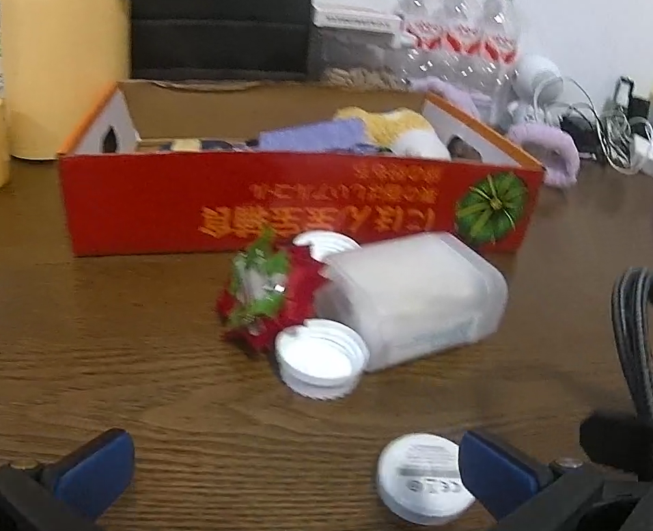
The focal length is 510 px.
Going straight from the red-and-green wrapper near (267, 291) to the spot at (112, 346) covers 3.3 in.
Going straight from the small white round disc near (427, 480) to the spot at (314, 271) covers 4.4 in.
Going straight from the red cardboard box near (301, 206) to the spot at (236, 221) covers 1.6 in.
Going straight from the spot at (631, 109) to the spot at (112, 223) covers 32.9 in.
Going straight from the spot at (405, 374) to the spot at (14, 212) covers 12.6 in.
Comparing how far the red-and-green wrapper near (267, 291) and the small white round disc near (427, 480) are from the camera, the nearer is the small white round disc.
